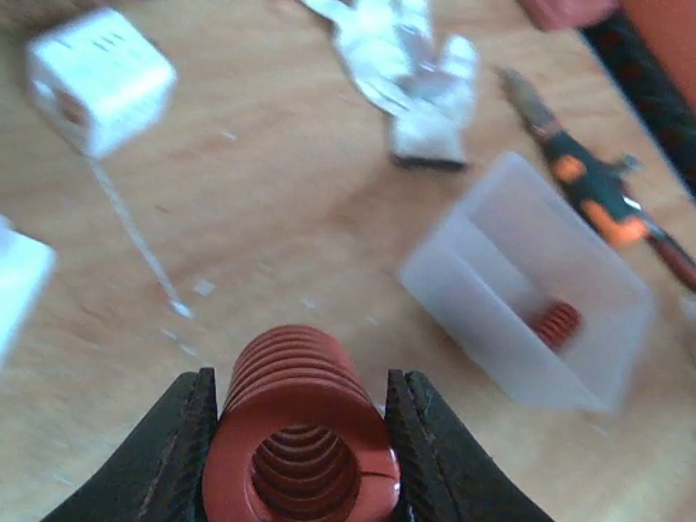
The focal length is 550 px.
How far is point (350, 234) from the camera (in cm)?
38.9
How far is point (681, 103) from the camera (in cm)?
61.8
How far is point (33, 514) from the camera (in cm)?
25.5
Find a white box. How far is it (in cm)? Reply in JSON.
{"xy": [513, 250], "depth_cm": 43.0}
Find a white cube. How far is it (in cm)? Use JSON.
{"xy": [99, 81], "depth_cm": 29.6}
